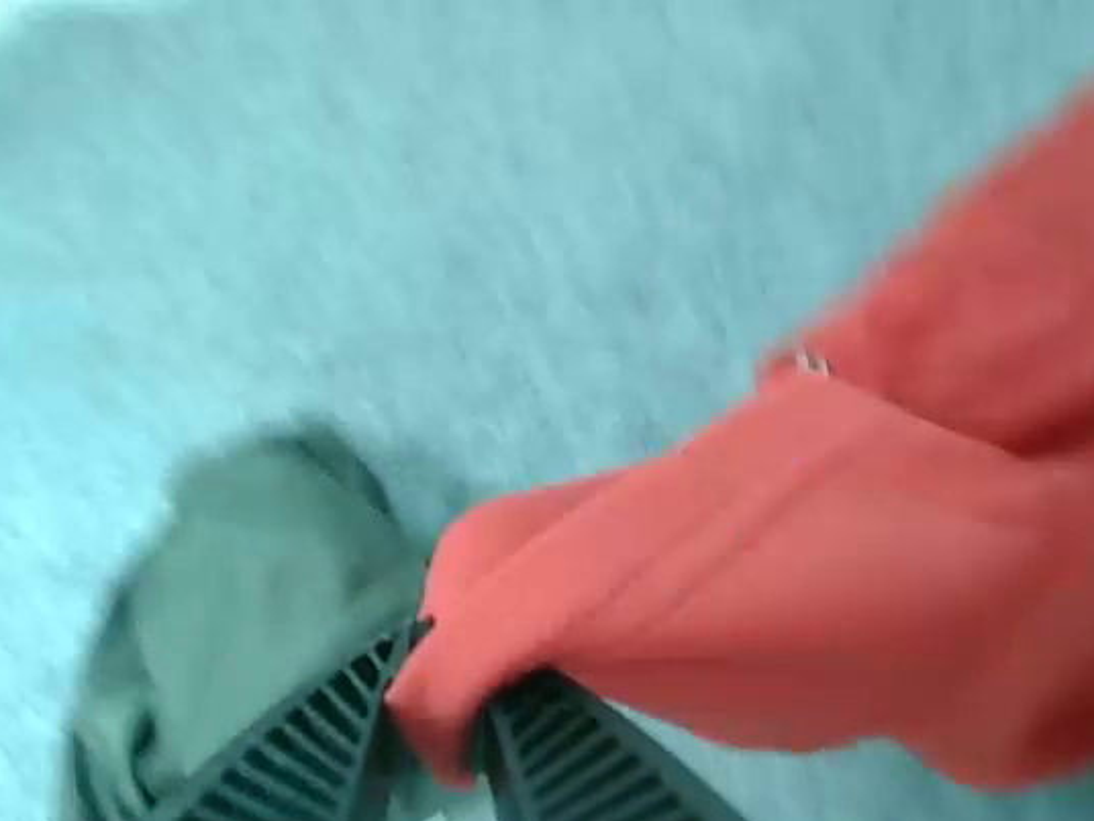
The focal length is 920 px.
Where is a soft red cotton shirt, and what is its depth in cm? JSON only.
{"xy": [682, 572], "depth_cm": 12.2}
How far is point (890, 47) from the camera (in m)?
0.35
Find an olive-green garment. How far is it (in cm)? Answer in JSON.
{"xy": [282, 562], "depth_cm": 27.8}
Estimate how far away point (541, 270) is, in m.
0.37
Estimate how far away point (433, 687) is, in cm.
11.8
